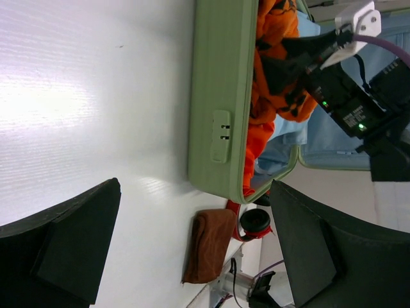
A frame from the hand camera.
[request] Could you tell me how far to the left or right the cloth at x=208, y=244 is from the fingers? (Unit: cm)
[reply] right 1.0 centimetres
[request] Still short of the cloth at x=208, y=244 after the jaws advance 17 centimetres straight ahead?
[reply] no
